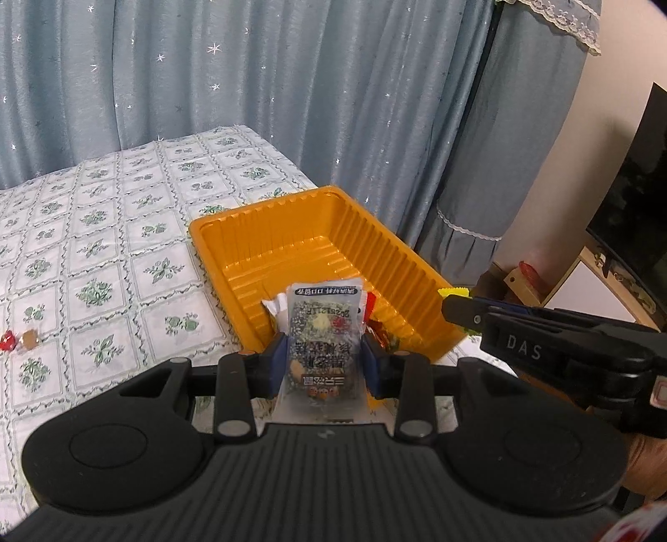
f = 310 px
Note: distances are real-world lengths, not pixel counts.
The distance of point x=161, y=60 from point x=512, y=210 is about 137.0 centimeters.
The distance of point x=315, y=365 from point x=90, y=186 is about 58.0 centimeters.
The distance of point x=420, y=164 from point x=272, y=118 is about 72.1 centimeters.
